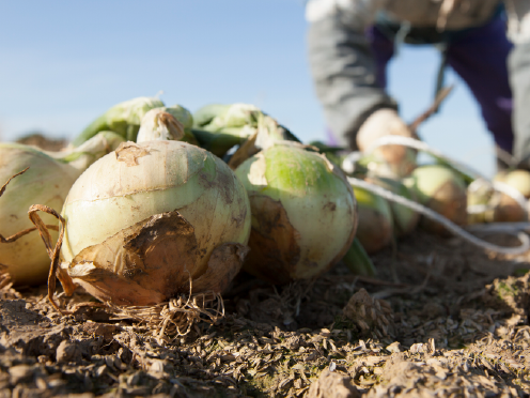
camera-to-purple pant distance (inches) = 42.6
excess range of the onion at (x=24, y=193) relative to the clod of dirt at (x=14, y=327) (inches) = 2.5
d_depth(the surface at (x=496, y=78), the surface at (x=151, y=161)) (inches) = 31.1
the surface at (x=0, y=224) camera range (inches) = 11.8
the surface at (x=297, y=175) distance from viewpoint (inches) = 12.1
